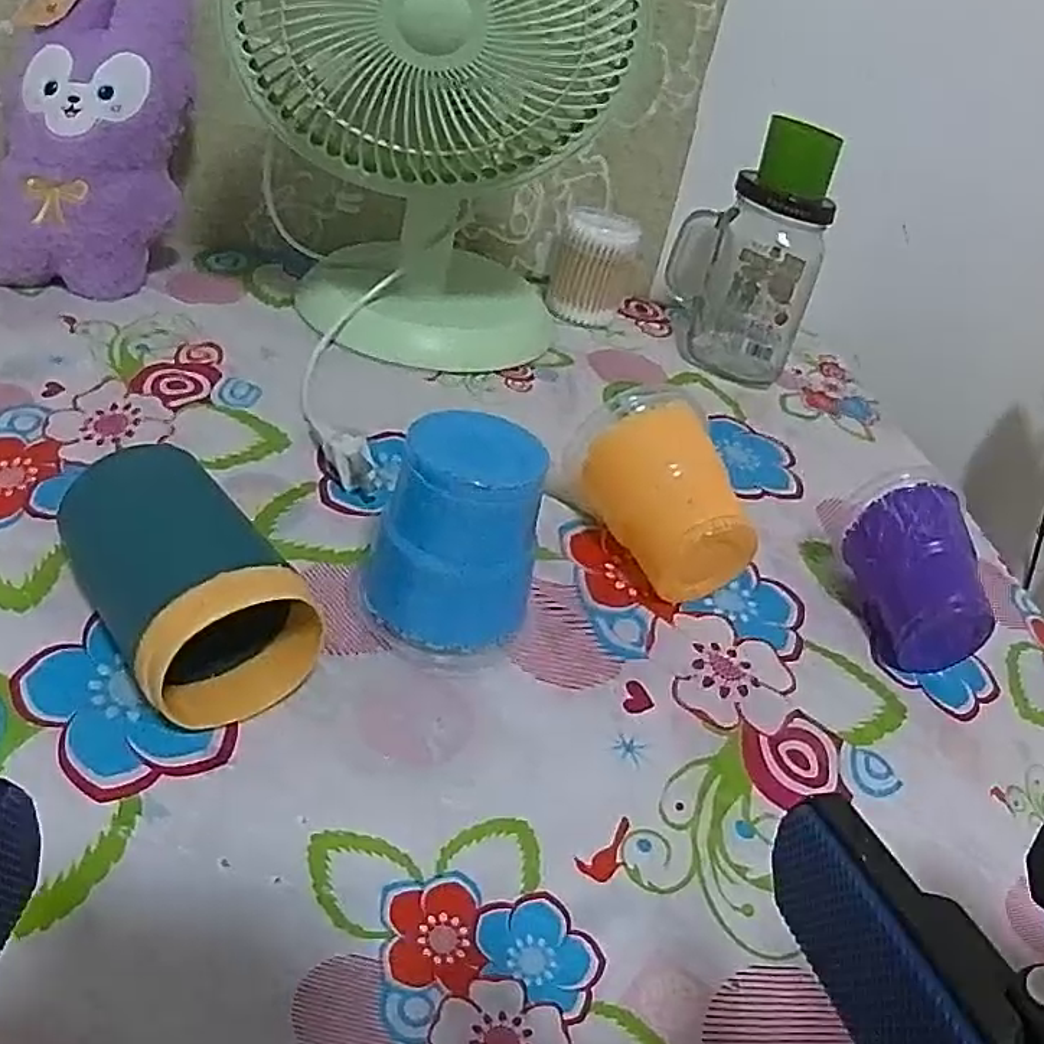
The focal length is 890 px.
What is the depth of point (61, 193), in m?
0.51
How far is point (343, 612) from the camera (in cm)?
35.9
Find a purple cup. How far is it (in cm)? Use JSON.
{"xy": [917, 560], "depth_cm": 36.5}
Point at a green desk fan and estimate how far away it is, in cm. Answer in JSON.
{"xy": [434, 103], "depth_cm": 40.4}
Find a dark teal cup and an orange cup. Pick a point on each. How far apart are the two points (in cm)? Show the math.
Dark teal cup: pixel (182, 578), depth ~ 28.1 cm
Orange cup: pixel (668, 499), depth ~ 37.4 cm
Gap across the image ~ 19.0 cm
Depth gap = 37.4 - 28.1 = 9.3 cm
Distance = sqrt(gap across the image**2 + depth gap**2) = sqrt(19.0**2 + 9.3**2) = 21.2 cm
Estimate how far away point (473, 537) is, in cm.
31.4
